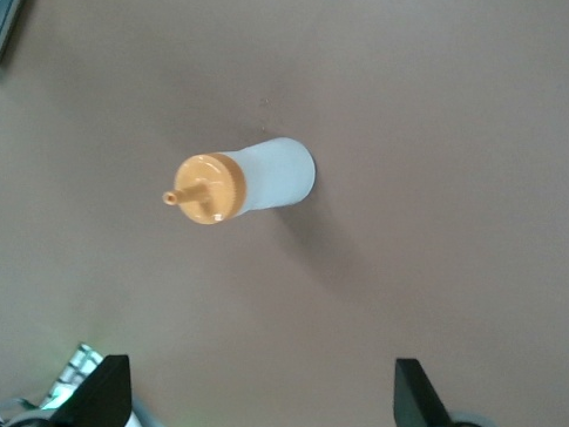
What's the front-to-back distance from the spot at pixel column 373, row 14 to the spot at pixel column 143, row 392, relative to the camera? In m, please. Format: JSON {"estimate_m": 0.208}
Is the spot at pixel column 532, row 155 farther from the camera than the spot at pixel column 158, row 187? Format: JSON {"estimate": false}
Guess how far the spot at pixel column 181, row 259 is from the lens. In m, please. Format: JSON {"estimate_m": 0.561}
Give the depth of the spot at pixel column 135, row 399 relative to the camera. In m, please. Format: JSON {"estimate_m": 0.637}
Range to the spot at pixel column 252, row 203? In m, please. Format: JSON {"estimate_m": 0.371}
